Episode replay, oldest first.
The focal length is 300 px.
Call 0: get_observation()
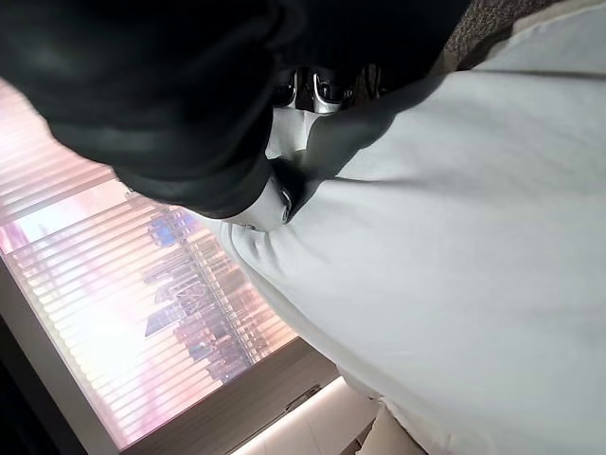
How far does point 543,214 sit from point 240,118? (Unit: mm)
94
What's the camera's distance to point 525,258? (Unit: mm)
93
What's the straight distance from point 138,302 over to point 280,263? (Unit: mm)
1155
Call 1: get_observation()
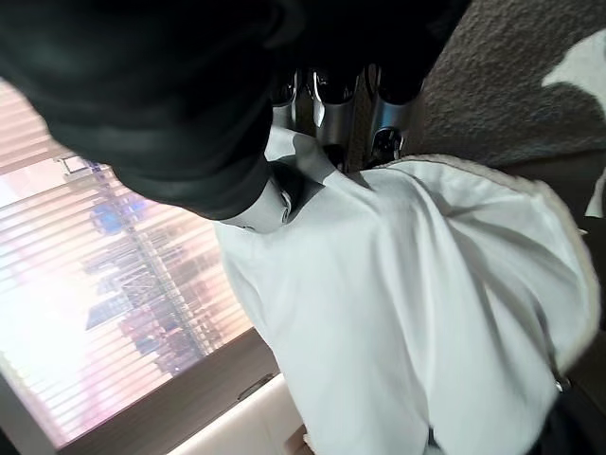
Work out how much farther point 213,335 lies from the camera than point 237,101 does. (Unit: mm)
1128
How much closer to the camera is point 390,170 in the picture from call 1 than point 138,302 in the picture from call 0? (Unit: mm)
996
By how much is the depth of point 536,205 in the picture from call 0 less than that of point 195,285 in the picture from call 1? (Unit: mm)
1097
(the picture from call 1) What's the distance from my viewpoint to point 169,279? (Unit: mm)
1154
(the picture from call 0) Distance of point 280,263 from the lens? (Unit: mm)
111
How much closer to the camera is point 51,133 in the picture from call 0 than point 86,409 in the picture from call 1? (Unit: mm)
957
